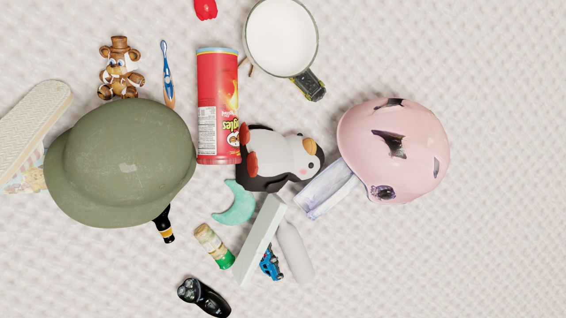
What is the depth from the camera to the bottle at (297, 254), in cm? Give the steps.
Edges: (282, 219), (308, 282)
Actual size parallel to the image plane ≈ 16.0 cm
Size in pixels = sqrt((308 - 282)^2 + (282 - 219)^2) = 68 px
Focal length ≈ 410 px
Distance from the camera = focal length * actual size / size in pixels = 410 * 16.0 / 68 = 96.5 cm
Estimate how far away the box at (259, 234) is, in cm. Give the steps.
Edges: (279, 197), (237, 282)
Actual size parallel to the image plane ≈ 20.4 cm
Size in pixels = sqrt((279 - 237)^2 + (282 - 197)^2) = 95 px
Distance from the camera = focal length * actual size / size in pixels = 410 * 20.4 / 95 = 88.0 cm
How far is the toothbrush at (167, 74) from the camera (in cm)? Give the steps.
Edges: (161, 40), (171, 109)
Actual size parallel to the image plane ≈ 13.6 cm
Size in pixels = sqrt((171 - 161)^2 + (109 - 40)^2) = 70 px
Distance from the camera = focal length * actual size / size in pixels = 410 * 13.6 / 70 = 79.7 cm
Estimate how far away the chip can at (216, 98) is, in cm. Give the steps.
Edges: (218, 47), (219, 164)
Actual size parallel to the image plane ≈ 22.5 cm
Size in pixels = sqrt((219 - 218)^2 + (164 - 47)^2) = 117 px
Distance from the camera = focal length * actual size / size in pixels = 410 * 22.5 / 117 = 78.8 cm
